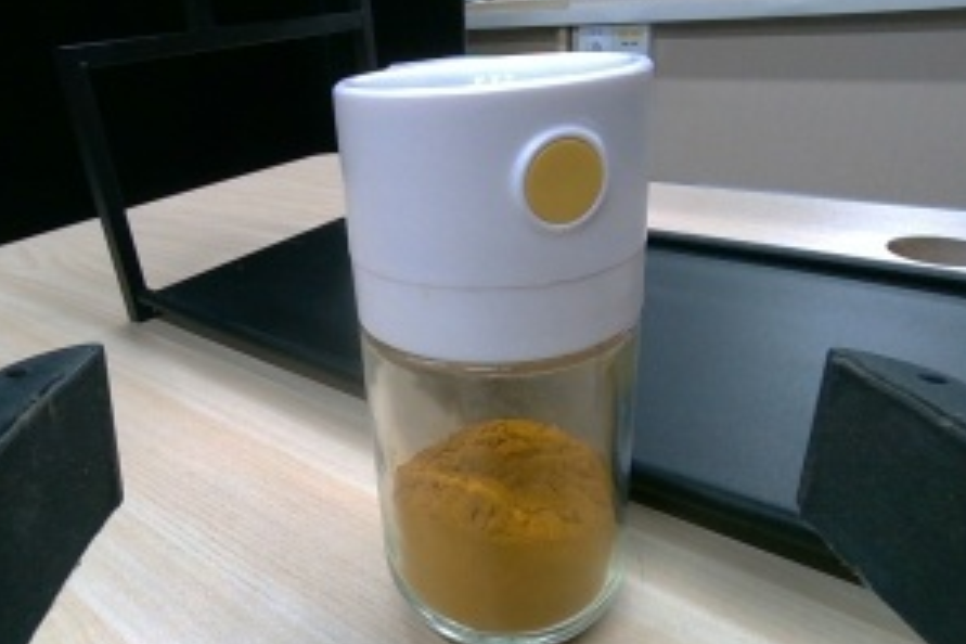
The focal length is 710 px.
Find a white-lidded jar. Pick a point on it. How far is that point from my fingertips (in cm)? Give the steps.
Where the fingertips would meet: at (445, 359), depth ≈ 11.2 cm
White-lidded jar: at (492, 147), depth ≈ 12.7 cm
Ahead = object depth - fingertip depth = 12.7 - 11.2 = 1.5 cm
Right of the fingertips ≈ 1.0 cm
Down from the fingertips ≈ -3.7 cm
Straight-line distance = √(ahead² + right² + down²) = √(1.5² + 1.0² + (-3.7)²) = 4.1 cm
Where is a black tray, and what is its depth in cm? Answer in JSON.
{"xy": [752, 310], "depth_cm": 33.7}
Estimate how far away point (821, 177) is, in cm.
149.0
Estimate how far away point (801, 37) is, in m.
1.415
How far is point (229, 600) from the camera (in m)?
0.199
